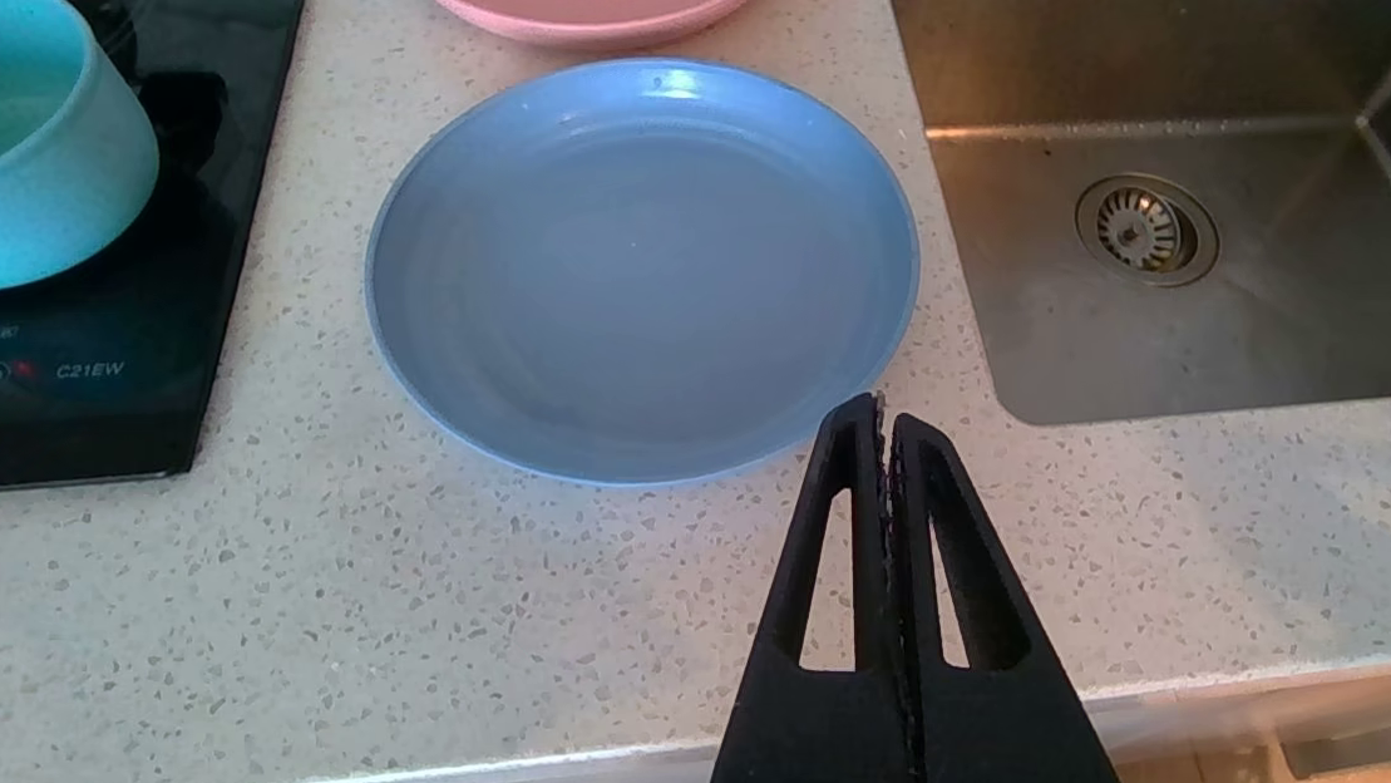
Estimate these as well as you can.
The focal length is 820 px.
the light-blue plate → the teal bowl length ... 18.7 centimeters.
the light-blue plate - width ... 19.2 centimeters.
